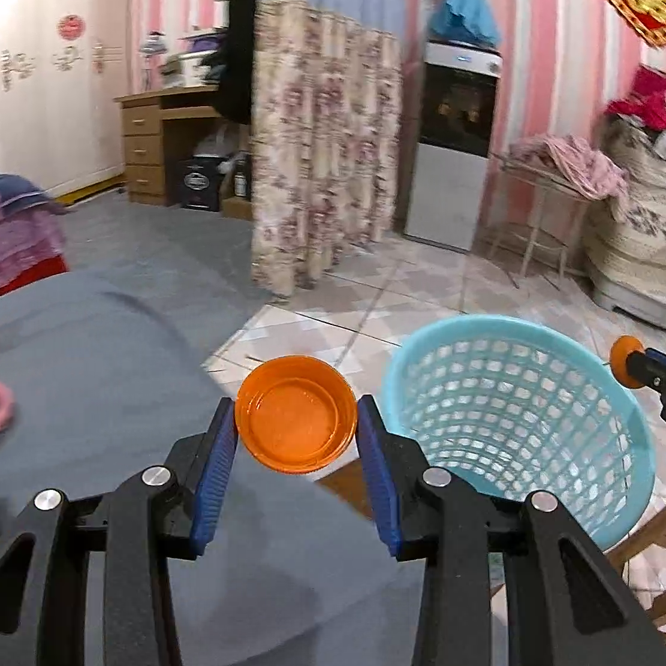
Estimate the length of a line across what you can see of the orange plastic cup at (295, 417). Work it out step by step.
Real size ≈ 4.0 cm
Edges: (295, 355), (295, 474)
Size in pixels = 474 - 355 = 119 px
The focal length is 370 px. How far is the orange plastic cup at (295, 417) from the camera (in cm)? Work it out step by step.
Depth = focal length * real size / size in pixels = 370 * 4.0 / 119 = 12.4 cm
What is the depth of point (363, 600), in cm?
14.0
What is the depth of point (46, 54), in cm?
161.2
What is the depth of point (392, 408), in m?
0.235
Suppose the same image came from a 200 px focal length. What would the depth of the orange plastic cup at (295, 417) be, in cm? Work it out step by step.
Depth = focal length * real size / size in pixels = 200 * 4.0 / 119 = 6.7 cm
